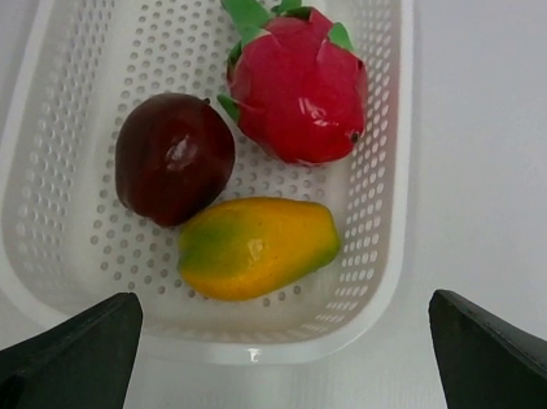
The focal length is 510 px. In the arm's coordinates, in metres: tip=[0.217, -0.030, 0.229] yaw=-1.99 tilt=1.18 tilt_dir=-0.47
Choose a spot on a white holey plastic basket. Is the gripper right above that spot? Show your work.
White holey plastic basket: pixel (34, 207)
Going straight down, the gripper lands at: (256, 349)
Gap right in the picture: about -0.138 m
Gap up in the picture: about 0.087 m
Picture right, in the arm's axes = (cos(yaw), sin(yaw)) = (cos(-1.99), sin(-1.99)) = (-0.407, -0.913)
Picture up, in the arm's axes = (-sin(yaw), cos(yaw)) = (0.913, -0.407)
Move = gap right * picture right + gap up * picture up = -0.138 * (-0.407, -0.913) + 0.087 * (0.913, -0.407) = (0.136, 0.091) m
New position = tip + move = (0.217, -0.030) + (0.136, 0.091) = (0.353, 0.061) m
Distance to move = sqrt(0.136^2 + 0.091^2) = 0.164 m
Lined up (within 0.02 m)? 0.164 >= 0.02, so no
